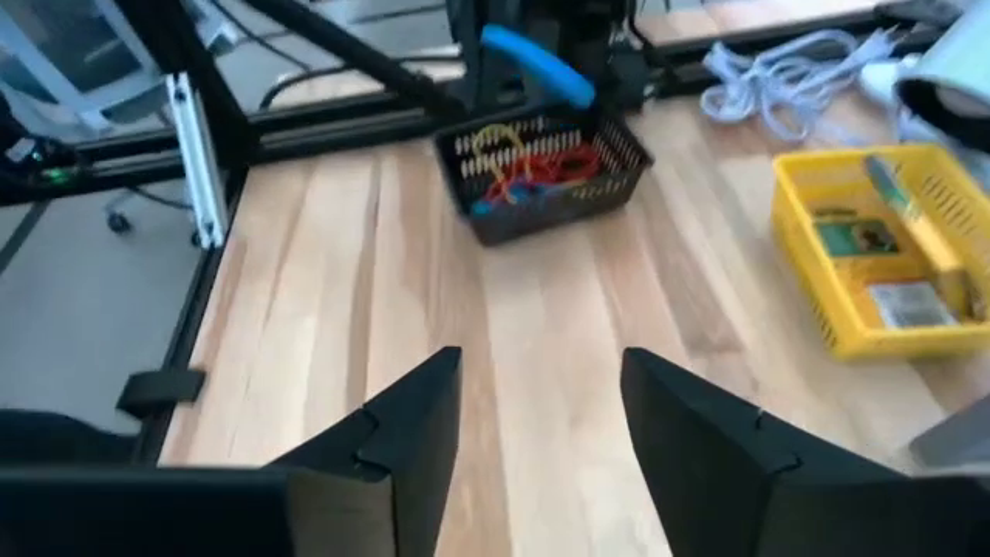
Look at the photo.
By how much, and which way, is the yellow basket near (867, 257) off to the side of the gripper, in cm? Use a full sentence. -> The TCP must translate sideways to align with the yellow basket near (867, 257), by 24.2cm to the right.
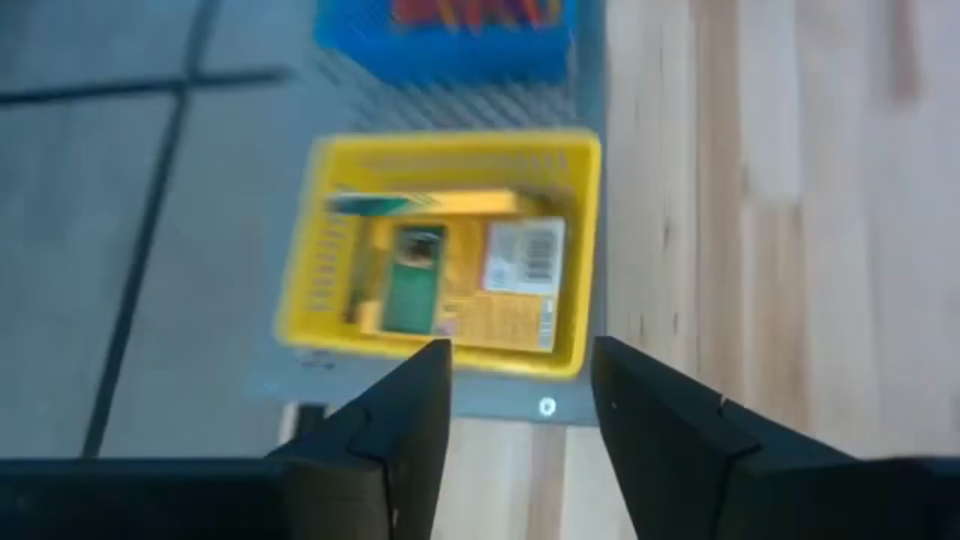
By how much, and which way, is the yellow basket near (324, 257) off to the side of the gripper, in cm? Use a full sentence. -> The TCP must translate sideways to align with the yellow basket near (324, 257), by 9.7cm to the left.
